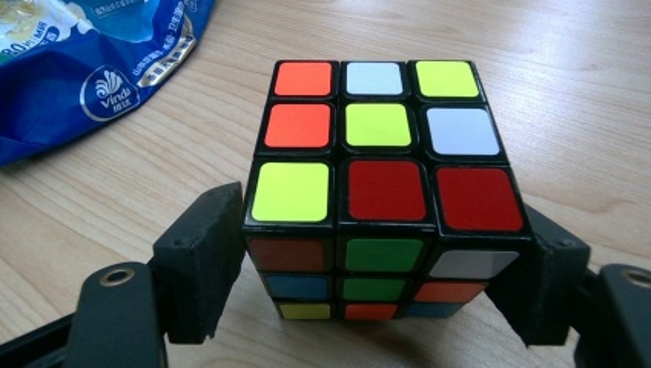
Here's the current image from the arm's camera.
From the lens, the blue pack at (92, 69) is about 15.0 cm away.
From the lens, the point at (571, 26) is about 21.5 cm away.
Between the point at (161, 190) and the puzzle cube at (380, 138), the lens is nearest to the puzzle cube at (380, 138).
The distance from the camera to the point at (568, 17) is 22.2 cm.
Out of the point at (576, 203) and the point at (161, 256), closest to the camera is the point at (161, 256).
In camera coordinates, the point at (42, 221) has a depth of 12.9 cm.
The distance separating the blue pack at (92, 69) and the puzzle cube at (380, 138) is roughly 14.9 cm.
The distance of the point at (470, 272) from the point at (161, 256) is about 6.0 cm.
